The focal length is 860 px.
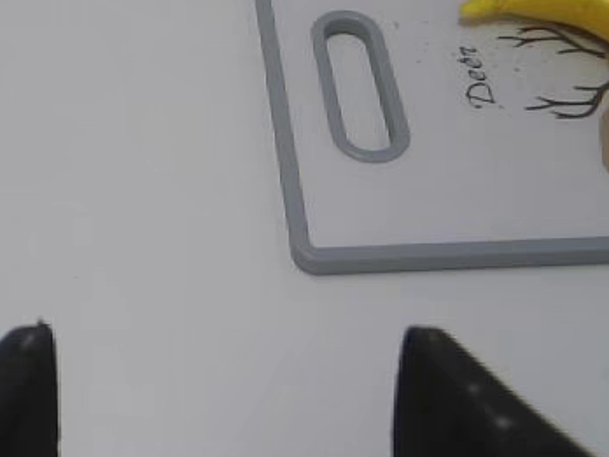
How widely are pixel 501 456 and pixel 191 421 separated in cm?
27.9

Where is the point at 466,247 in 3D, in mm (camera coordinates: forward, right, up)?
(410, 74, -8)

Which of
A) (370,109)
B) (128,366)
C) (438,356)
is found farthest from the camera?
(370,109)

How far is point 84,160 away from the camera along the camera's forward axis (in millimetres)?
426

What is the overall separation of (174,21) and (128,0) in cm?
3.3

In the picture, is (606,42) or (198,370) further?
(606,42)

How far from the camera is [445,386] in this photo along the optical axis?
102 millimetres

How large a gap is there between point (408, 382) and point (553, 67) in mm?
405

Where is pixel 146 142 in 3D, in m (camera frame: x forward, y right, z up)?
(0.436, -0.082, 0.044)

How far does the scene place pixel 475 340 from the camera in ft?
1.282

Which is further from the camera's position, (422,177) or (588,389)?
(422,177)

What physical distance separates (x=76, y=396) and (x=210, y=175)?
5.10 inches

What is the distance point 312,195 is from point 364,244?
0.036 metres

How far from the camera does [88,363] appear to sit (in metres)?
0.364

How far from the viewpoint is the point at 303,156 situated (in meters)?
0.433

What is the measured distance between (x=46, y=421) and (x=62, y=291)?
282 millimetres

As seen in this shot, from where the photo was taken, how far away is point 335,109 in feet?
1.478

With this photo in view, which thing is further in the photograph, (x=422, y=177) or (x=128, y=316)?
(x=422, y=177)

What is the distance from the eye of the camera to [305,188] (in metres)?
0.422

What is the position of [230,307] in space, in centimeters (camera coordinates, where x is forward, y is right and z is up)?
(38.6, -3.3, -3.5)

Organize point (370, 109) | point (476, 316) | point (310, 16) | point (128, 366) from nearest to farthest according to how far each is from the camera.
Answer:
point (128, 366) → point (476, 316) → point (370, 109) → point (310, 16)

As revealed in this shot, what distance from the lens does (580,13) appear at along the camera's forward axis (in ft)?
1.592

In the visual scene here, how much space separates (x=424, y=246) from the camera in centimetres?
40.8
